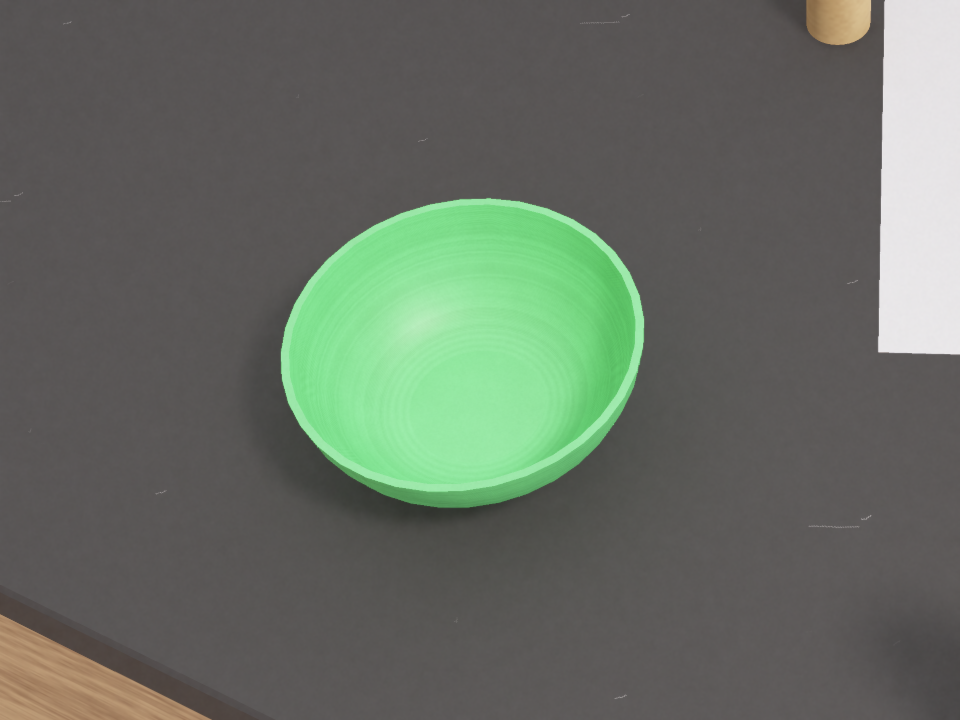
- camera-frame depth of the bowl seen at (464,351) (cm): 73.5
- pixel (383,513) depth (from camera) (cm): 70.0
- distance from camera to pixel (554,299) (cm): 72.8
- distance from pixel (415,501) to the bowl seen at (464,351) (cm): 9.2
